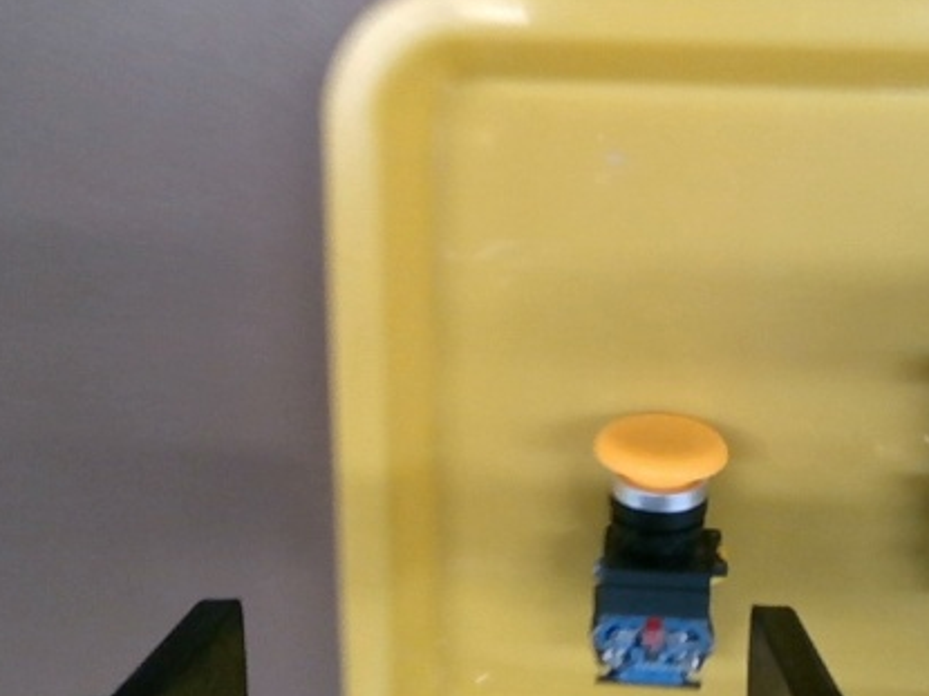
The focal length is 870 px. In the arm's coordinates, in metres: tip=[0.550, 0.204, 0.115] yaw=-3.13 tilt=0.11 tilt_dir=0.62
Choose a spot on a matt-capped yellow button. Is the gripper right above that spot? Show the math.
Matt-capped yellow button: pixel (659, 453)
Where the gripper would land: (558, 432)
Gap right in the image ~ 0.032 m
Gap up in the image ~ 0.004 m
Image right, in the arm's axes = (cos(yaw), sin(yaw)) = (cos(-3.13), sin(-3.13)) = (-1.000, -0.012)
Image up, in the arm's axes = (-sin(yaw), cos(yaw)) = (0.012, -1.000)
Move = gap right * image right + gap up * image up = 0.032 * (-1.000, -0.012) + 0.004 * (0.012, -1.000) = (-0.032, -0.004) m
New position = tip + move = (0.550, 0.204) + (-0.032, -0.004) = (0.518, 0.200) m
Distance to move = sqrt((-0.032)**2 + (-0.004)**2) = 0.032 m
Lined up (within 0.02 m)? 0.032 >= 0.02, so no
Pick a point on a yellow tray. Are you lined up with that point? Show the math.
Yellow tray: pixel (768, 213)
Where the gripper would land: (558, 432)
Gap right in the image ~ 0.065 m
Gap up in the image ~ 0.070 m
Image right, in the arm's axes = (cos(yaw), sin(yaw)) = (cos(-3.13), sin(-3.13)) = (-1.000, -0.012)
Image up, in the arm's axes = (-sin(yaw), cos(yaw)) = (0.012, -1.000)
Move = gap right * image right + gap up * image up = 0.065 * (-1.000, -0.012) + 0.070 * (0.012, -1.000) = (-0.064, -0.071) m
New position = tip + move = (0.550, 0.204) + (-0.064, -0.071) = (0.486, 0.133) m
Distance to move = sqrt((-0.064)**2 + (-0.071)**2) = 0.096 m
Lined up (within 0.02 m)? 0.096 >= 0.02, so no
